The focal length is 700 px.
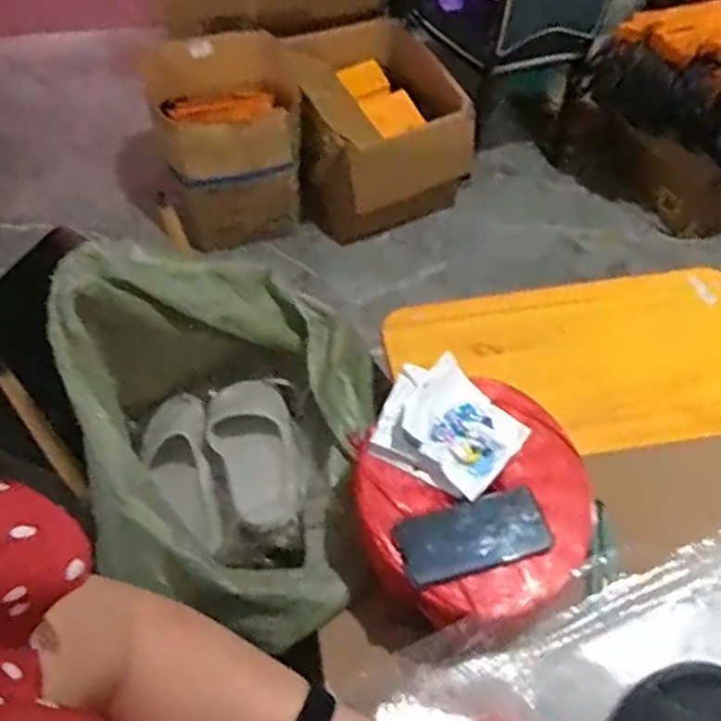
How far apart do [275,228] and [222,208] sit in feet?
0.546

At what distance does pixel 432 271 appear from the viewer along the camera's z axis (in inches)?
82.50

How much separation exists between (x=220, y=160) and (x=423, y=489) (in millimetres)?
1401

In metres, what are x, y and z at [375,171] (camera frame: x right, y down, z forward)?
(0.043, -0.526, 1.942)

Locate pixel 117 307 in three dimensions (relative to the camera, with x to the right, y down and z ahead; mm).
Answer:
(-308, -67, 881)

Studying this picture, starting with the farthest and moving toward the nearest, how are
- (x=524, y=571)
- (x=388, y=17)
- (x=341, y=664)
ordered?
(x=388, y=17) → (x=341, y=664) → (x=524, y=571)

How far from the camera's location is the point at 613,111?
211.1cm

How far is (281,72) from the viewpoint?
6.741 ft

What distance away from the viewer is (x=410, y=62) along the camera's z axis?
2.250 m

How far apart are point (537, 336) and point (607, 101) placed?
133.5cm

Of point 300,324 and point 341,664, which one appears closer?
point 341,664

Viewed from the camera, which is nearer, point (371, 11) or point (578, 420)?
point (578, 420)

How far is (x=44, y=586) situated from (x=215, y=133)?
176.7cm

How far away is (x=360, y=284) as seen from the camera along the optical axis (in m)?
2.093

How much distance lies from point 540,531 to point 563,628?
0.718 ft

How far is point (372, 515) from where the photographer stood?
2.601ft

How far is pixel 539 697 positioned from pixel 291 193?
1.704 m

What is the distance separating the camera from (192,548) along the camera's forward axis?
31.47 inches

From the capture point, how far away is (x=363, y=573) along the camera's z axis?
86.5 cm

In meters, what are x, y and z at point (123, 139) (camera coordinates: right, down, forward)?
(-0.714, -0.666, 2.098)

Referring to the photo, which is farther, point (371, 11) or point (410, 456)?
point (371, 11)

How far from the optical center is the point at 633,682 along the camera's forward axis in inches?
21.45

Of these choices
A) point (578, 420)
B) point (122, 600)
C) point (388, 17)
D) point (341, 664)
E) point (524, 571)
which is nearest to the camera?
point (122, 600)
